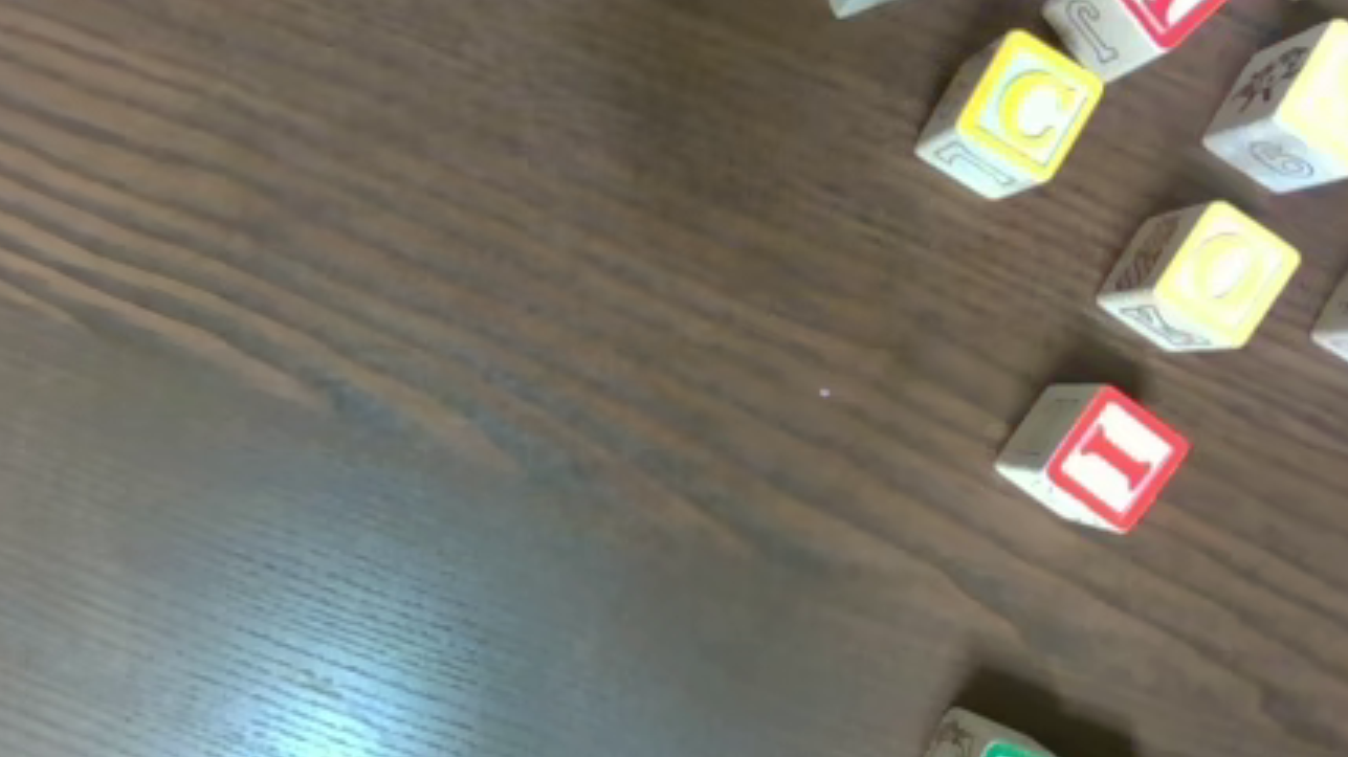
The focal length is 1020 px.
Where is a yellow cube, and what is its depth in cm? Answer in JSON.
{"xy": [1201, 274], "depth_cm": 26.9}
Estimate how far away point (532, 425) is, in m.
0.303
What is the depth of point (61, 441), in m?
0.303
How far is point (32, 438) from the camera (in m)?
0.303
